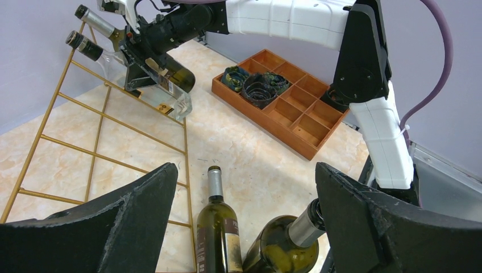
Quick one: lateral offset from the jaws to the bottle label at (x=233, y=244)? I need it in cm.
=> Left by 1.9cm
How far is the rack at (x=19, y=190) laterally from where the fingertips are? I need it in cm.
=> Left by 25.8cm
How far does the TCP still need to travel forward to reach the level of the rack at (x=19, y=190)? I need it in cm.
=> Around 5.0cm
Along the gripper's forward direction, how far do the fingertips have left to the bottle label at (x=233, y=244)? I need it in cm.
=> Around 4.3cm
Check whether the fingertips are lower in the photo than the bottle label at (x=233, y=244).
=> No
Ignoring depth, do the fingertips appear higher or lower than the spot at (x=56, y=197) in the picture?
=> Higher
